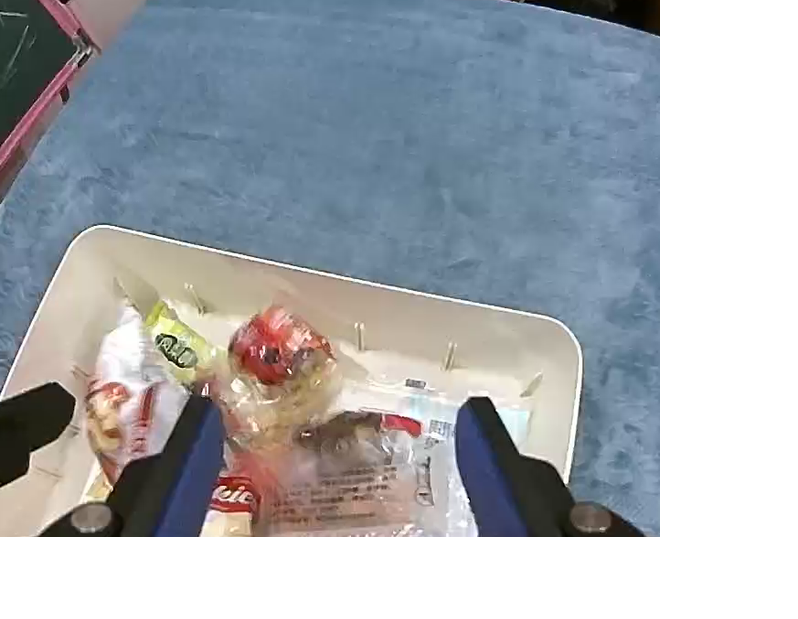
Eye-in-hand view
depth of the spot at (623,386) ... 33.6 cm
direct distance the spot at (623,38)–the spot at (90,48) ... 76.7 cm
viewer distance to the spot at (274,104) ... 48.9 cm
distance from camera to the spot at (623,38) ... 50.5 cm
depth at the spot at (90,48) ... 79.4 cm
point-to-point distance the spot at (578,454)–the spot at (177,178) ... 37.3 cm
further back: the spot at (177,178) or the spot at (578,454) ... the spot at (177,178)
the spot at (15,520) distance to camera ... 29.4 cm
